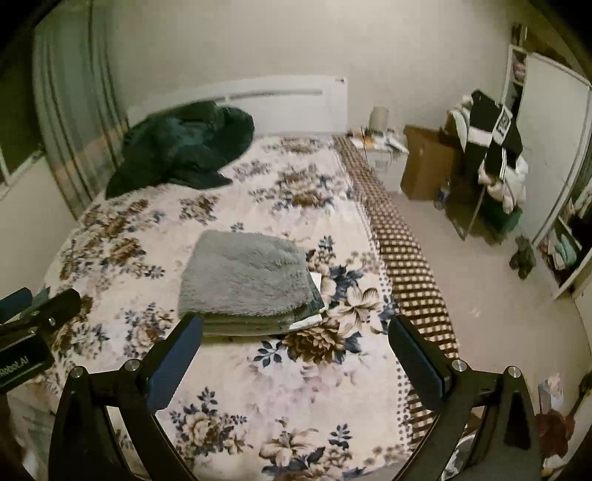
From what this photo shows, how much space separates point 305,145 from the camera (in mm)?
1511

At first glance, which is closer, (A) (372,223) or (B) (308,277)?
(B) (308,277)

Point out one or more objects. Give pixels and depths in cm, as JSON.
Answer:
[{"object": "towel", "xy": [246, 278], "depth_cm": 55.2}]

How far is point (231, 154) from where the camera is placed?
53.78 inches

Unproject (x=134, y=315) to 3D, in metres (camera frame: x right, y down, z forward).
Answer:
(-0.548, 0.218, 0.628)

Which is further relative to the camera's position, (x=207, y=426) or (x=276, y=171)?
(x=276, y=171)

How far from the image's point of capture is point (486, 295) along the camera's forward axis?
1.272 metres

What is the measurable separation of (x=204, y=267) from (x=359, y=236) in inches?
22.77

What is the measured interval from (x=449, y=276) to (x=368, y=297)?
1162mm

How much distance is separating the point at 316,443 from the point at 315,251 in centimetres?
62.1

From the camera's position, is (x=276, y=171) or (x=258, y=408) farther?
(x=276, y=171)

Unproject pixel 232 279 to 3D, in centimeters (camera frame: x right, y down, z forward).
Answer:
(-14.9, 6.9, 54.3)

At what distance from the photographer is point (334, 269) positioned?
0.757 m

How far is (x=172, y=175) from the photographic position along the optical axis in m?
1.161

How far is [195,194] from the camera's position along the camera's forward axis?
1.089m

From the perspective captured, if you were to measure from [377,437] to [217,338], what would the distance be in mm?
532

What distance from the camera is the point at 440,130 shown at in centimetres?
181.9

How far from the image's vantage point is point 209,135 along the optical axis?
1311 mm
